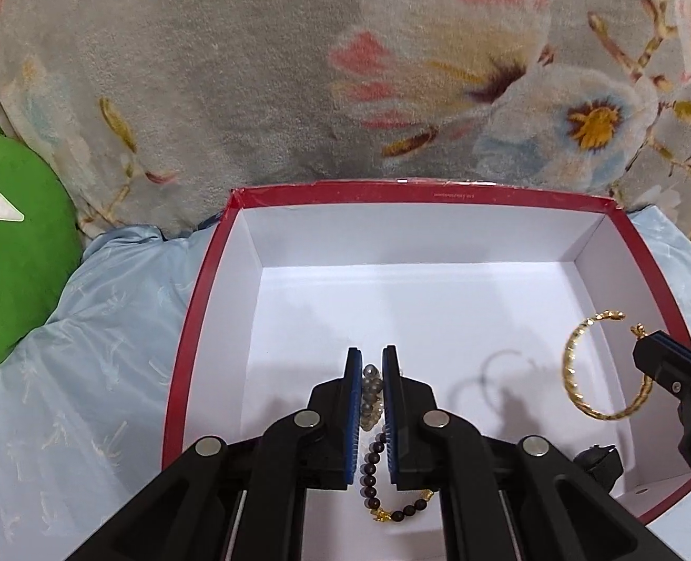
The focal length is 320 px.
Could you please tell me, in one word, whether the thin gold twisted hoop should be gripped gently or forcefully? Gently
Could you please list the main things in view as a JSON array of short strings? ["white box with a red rim", "gold twisted hoop", "beaded bracelet", "black gripper jaws", "grey floral fabric", "pale blue patterned fabric", "green rounded item"]
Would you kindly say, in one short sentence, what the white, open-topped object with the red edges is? It is a shallow box.
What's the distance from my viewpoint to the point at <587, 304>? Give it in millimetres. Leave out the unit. 250
